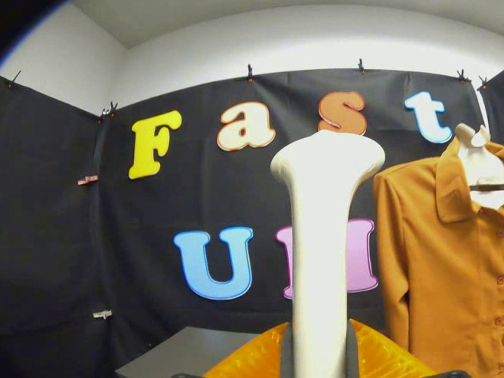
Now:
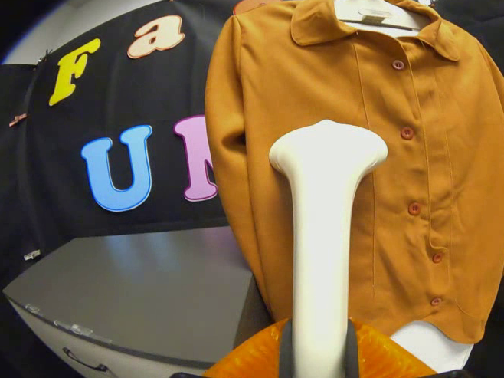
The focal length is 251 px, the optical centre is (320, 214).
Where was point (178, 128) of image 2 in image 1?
[279, 235]
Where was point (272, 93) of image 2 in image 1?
[427, 262]
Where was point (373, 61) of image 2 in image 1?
[487, 233]
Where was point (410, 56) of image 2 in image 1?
out of view
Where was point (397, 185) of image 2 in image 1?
[490, 311]
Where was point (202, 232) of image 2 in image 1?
hidden
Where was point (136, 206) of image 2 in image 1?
[234, 298]
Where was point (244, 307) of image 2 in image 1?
out of view
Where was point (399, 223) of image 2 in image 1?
[489, 330]
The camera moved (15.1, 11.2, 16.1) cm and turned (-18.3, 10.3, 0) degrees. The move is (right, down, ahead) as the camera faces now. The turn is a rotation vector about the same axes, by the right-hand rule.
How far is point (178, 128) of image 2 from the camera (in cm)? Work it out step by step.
Match in image 1: (279, 235)
Lens distortion: too large to triangulate
Estimated depth ≈ 66.0 cm
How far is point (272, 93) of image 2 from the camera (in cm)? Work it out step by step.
Match in image 1: (427, 262)
Lens distortion: too large to triangulate
Estimated depth ≈ 23.7 cm
